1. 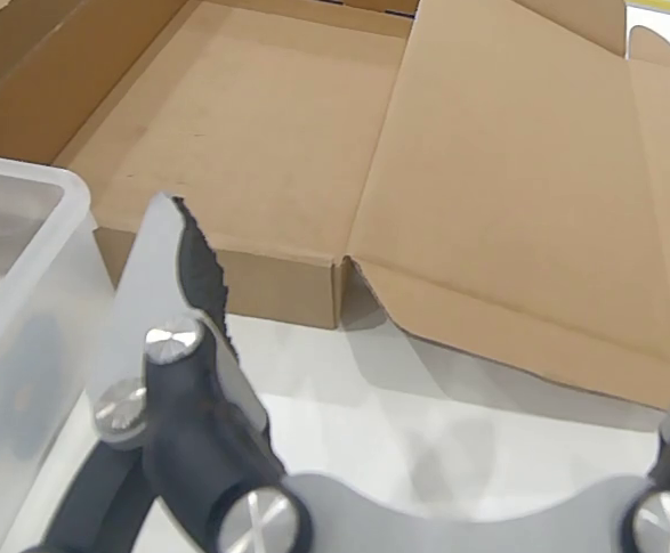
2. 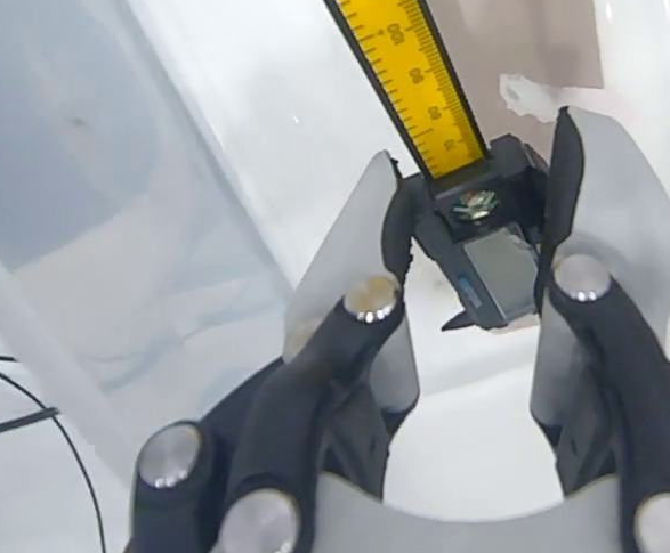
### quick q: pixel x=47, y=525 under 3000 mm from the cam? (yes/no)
Yes.

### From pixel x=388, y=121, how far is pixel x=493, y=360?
Approx. 118 mm.

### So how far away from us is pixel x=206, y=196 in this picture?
Approx. 203 mm.

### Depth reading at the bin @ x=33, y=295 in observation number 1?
Approx. 237 mm.

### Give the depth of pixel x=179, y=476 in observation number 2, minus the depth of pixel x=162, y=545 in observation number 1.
-192 mm.

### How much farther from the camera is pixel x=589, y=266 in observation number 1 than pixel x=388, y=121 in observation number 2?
117 mm.

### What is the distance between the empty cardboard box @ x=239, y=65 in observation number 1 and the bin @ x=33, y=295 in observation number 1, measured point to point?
Approx. 268 mm.

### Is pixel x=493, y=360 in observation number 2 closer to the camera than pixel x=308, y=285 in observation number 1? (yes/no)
Yes.

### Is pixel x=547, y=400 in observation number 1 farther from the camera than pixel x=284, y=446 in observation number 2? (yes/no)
Yes.

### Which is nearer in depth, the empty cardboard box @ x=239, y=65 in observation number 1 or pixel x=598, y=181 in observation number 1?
Pixel x=598, y=181 in observation number 1.

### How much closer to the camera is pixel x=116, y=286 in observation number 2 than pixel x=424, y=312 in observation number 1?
91 mm.

